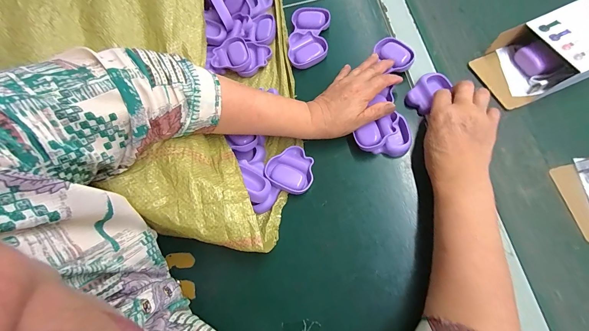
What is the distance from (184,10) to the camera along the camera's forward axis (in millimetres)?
418

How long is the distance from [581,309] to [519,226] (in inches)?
3.73

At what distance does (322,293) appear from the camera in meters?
0.347

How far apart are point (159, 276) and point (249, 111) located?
21.0 centimetres

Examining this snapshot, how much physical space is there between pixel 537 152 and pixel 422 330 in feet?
0.908

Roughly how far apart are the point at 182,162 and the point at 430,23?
43.8 centimetres

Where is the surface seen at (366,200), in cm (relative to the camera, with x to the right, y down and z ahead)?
(9.4, 4.6, 37.5)

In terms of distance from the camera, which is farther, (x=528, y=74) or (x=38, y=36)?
(x=528, y=74)

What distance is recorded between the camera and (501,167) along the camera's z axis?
0.372 metres

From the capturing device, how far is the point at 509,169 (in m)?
0.370

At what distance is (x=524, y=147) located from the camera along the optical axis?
0.378 m

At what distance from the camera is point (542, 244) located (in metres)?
0.335

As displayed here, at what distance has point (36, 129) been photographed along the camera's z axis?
0.704 feet

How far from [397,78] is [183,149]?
295 mm

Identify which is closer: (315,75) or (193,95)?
(193,95)

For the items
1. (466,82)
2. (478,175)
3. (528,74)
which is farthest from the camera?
(528,74)

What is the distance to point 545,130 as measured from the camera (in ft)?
1.255

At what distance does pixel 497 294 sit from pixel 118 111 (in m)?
0.382

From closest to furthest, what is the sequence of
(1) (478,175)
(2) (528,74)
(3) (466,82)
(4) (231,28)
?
(1) (478,175) < (3) (466,82) < (2) (528,74) < (4) (231,28)

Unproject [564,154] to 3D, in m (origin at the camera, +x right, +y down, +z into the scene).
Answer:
(0.344, -0.013, 0.369)

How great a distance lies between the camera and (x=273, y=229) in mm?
370

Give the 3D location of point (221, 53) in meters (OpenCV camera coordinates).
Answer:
(-0.119, -0.183, 0.472)

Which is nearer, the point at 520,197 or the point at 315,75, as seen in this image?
the point at 520,197
